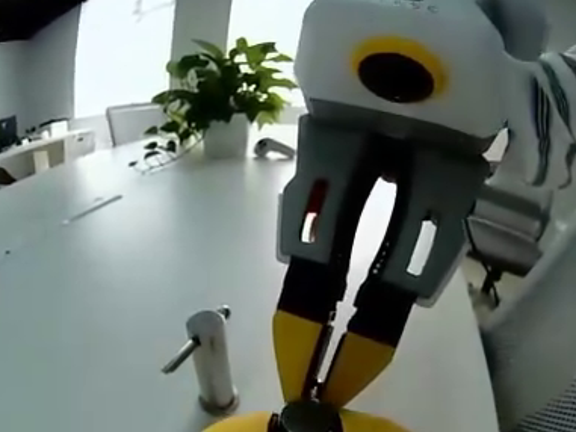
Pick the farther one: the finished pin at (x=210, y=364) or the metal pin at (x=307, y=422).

finished pin

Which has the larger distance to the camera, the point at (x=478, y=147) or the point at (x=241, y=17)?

point at (x=241, y=17)

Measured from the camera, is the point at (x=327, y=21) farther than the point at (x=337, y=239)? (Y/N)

N

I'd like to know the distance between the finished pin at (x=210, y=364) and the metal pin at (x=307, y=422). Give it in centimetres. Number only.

6.4

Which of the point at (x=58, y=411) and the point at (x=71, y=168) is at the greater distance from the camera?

point at (x=71, y=168)

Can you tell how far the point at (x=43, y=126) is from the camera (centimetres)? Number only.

280.0

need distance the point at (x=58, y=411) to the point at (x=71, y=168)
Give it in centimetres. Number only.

93.1

